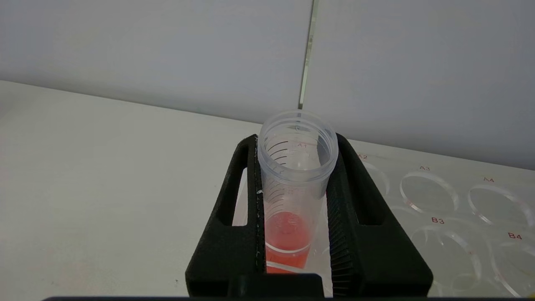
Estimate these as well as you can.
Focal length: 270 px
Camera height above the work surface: 0.186 metres
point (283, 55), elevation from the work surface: 0.073 metres
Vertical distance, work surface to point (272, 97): 0.027 metres
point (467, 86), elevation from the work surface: 0.067 metres
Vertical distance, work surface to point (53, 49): 0.048 metres
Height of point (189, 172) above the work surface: 0.000 metres
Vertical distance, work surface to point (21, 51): 0.039 metres
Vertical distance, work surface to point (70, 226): 0.000 metres
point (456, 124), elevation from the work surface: 0.027 metres
